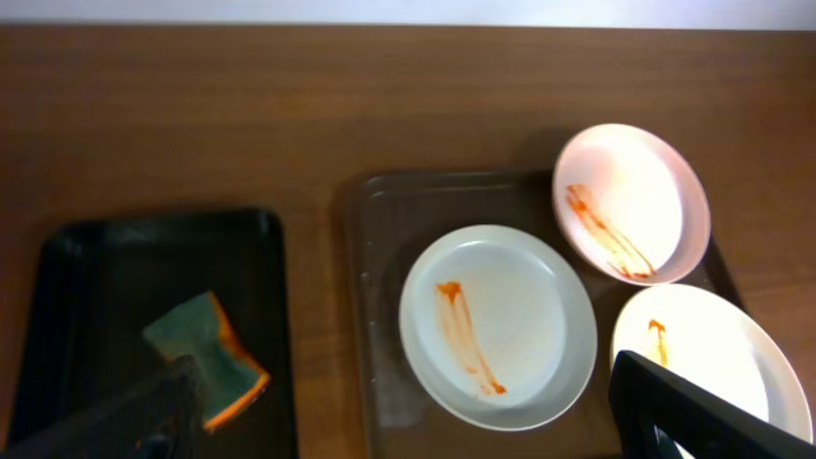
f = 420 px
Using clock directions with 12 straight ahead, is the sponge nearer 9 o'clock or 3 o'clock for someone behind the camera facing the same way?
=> 9 o'clock
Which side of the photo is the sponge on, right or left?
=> left
